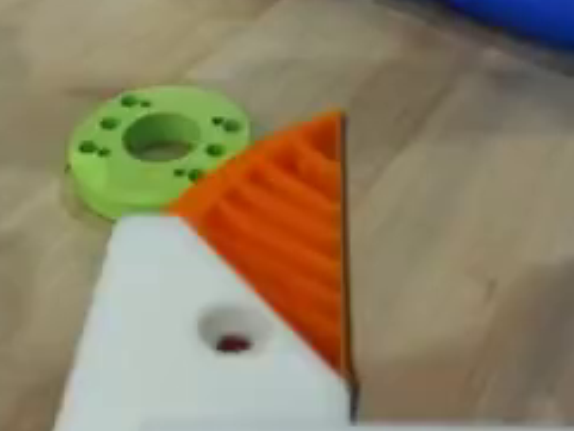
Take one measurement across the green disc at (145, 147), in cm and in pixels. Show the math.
True size: about 8.7 cm
Endpoints: (81, 196), (216, 94)
Size in pixels = sqrt((216 - 81)^2 + (196 - 94)^2) = 169 px
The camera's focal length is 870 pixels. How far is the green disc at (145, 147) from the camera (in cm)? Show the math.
Depth = focal length * true size / size in pixels = 870 * 8.7 / 169 = 44.8 cm
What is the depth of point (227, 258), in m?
0.152
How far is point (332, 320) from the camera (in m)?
0.145
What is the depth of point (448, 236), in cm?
40.2
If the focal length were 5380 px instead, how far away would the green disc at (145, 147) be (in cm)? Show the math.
Depth = focal length * true size / size in pixels = 5380 * 8.7 / 169 = 277.0 cm
